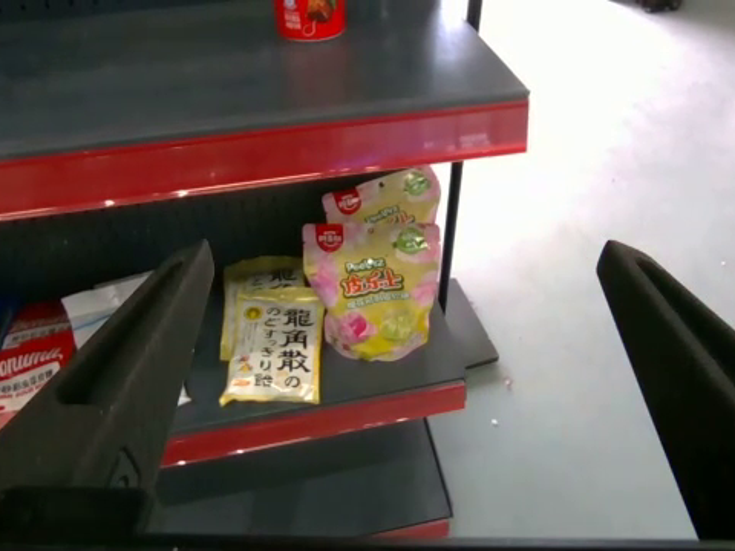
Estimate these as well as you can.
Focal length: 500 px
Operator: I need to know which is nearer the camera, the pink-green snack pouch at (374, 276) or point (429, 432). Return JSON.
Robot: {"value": "pink-green snack pouch at (374, 276)"}
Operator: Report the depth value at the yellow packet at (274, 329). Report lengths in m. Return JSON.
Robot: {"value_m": 0.744}
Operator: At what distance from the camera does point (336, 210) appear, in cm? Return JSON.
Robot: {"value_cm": 66.8}
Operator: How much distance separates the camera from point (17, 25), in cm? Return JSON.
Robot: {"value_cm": 54.7}
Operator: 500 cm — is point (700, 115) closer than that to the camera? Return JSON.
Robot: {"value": true}
